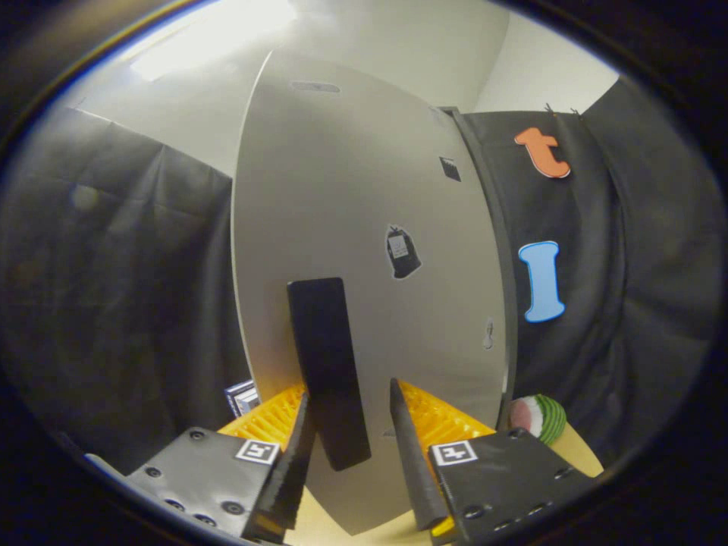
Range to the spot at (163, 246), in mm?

624 mm from the camera.

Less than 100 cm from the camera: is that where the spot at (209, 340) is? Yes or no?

yes

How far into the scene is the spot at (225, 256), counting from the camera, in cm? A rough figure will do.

Roughly 90 cm.

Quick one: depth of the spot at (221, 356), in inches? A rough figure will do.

The spot at (221, 356) sits about 31 in away.

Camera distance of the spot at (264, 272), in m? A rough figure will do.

Estimated at 0.12 m.

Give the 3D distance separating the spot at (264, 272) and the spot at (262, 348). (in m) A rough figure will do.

I'd say 0.05 m.

